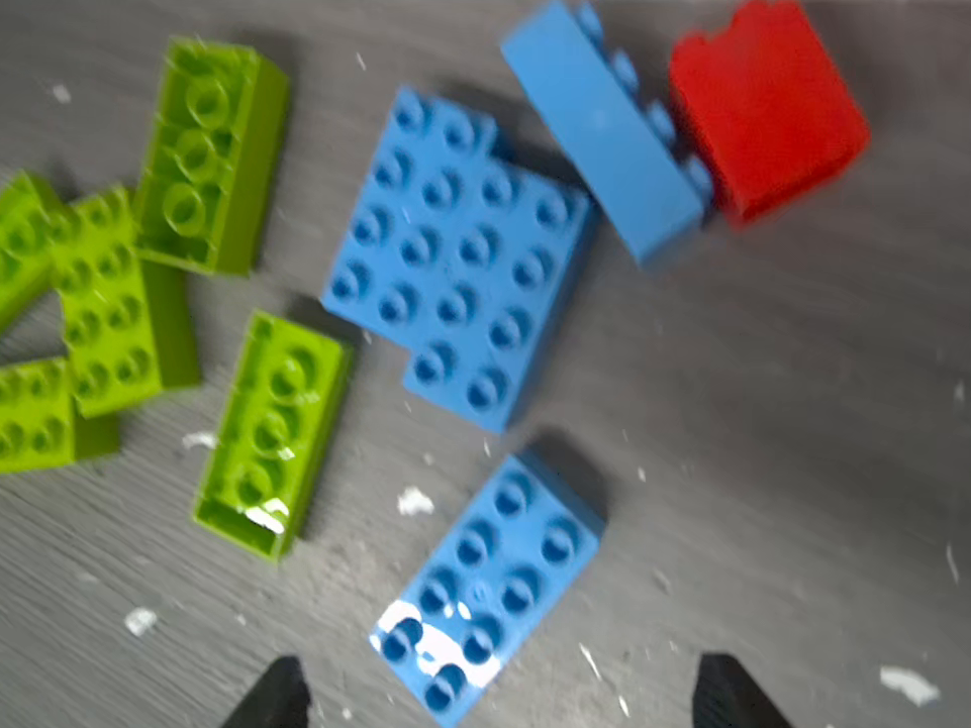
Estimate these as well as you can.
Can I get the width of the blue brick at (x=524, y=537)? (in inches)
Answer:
1.2
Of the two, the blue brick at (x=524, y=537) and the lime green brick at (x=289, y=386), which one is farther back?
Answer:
lime green brick
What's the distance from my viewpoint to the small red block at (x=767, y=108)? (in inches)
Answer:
6.2
